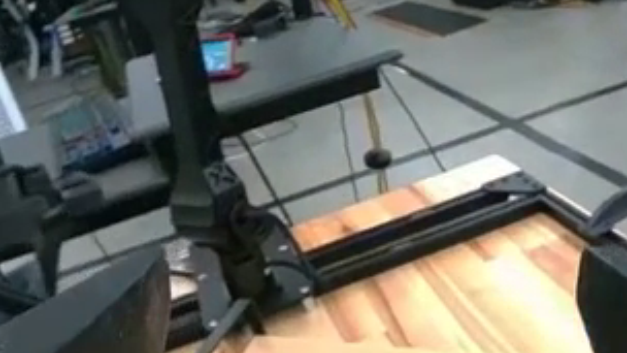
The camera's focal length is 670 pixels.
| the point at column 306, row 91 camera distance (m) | 1.087 |
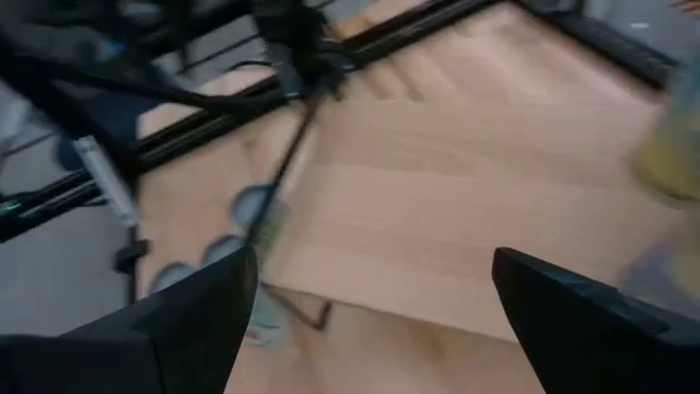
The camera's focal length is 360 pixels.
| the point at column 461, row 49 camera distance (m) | 0.587 |
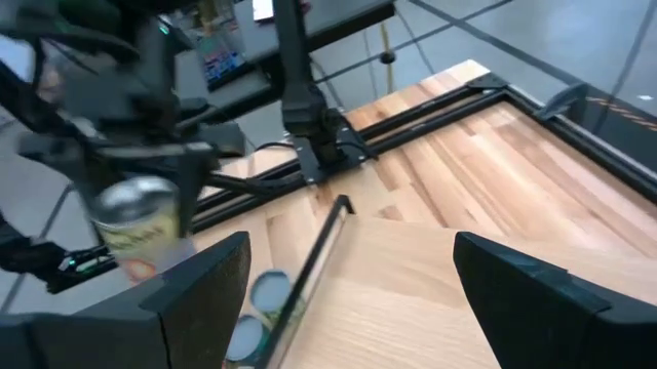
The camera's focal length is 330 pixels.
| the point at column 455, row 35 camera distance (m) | 2.602 |
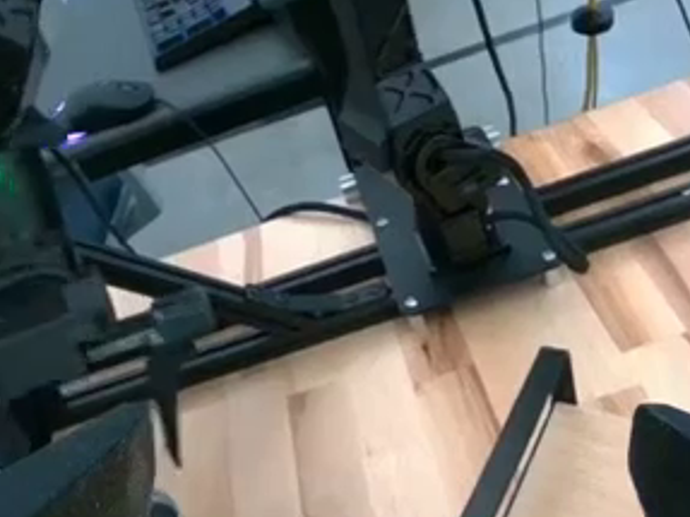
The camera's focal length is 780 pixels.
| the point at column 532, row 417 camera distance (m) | 0.285 |
